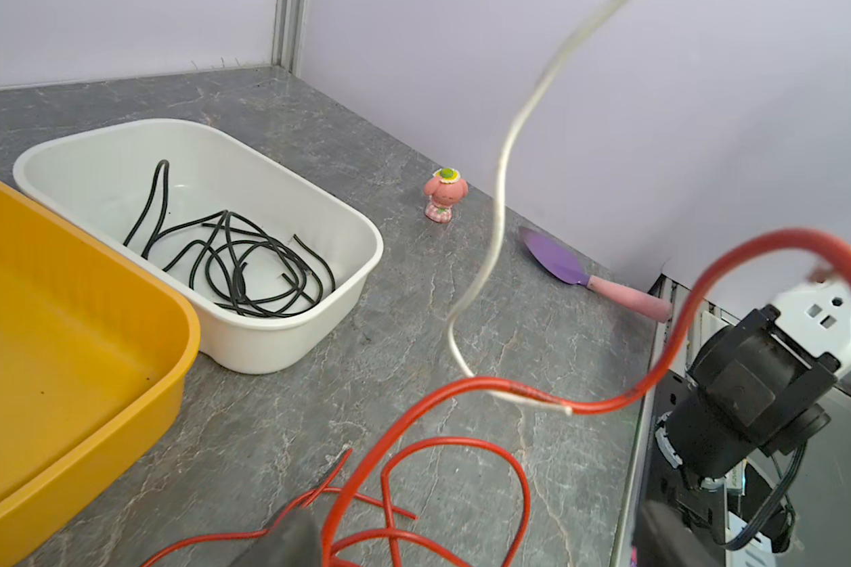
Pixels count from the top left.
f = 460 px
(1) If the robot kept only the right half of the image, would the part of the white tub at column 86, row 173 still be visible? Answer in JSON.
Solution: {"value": "no"}
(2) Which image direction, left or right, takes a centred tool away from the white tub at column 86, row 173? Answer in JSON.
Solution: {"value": "right"}
